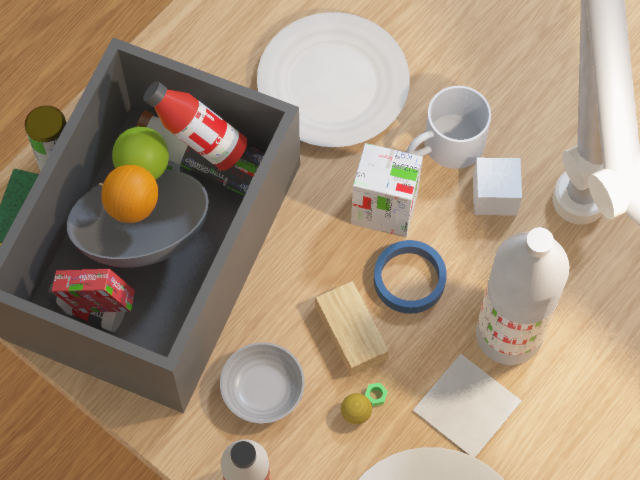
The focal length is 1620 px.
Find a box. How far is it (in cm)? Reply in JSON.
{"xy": [93, 290], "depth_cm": 198.6}
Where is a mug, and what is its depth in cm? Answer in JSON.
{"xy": [455, 128], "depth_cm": 221.6}
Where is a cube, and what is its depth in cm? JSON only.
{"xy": [497, 186], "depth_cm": 212.3}
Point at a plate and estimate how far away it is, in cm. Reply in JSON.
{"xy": [336, 77], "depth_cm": 224.6}
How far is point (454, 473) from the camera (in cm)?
201.9
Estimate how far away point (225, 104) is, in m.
2.090
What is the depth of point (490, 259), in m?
2.145
